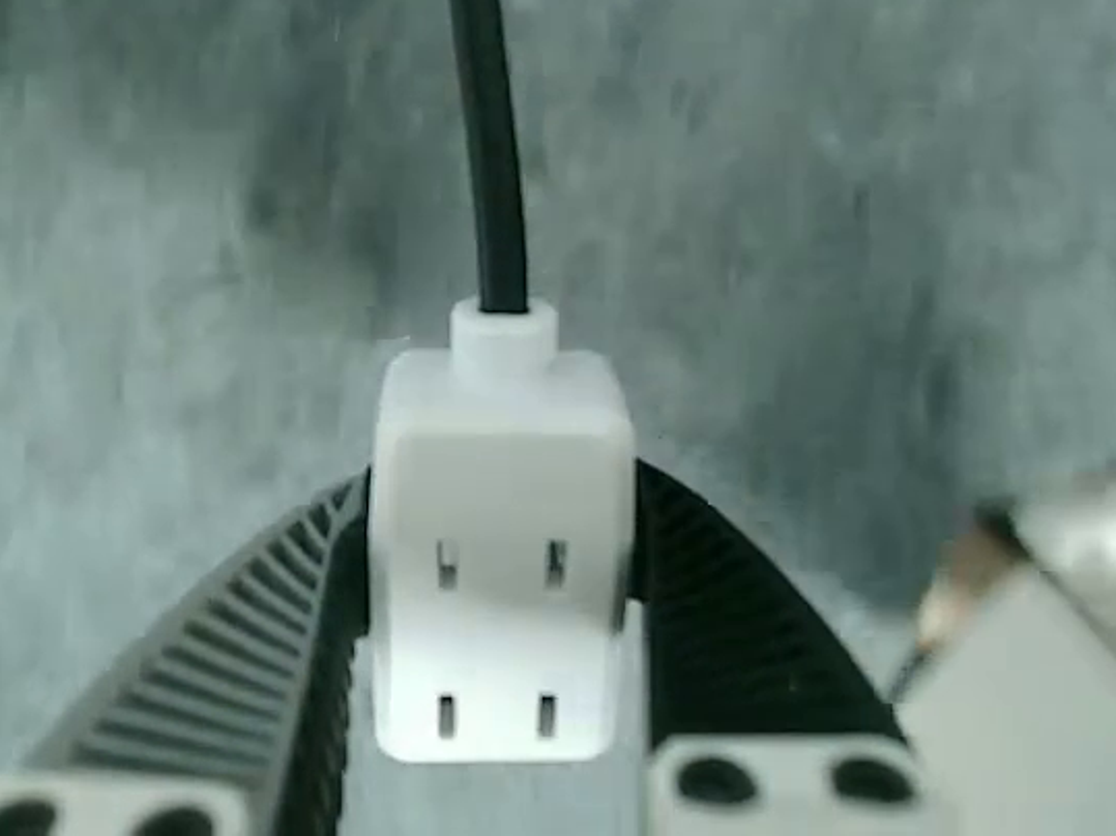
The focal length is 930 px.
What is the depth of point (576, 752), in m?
0.117
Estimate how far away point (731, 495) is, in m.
0.201
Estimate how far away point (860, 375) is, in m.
0.191
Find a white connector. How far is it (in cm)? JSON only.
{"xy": [502, 479], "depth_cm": 10.5}
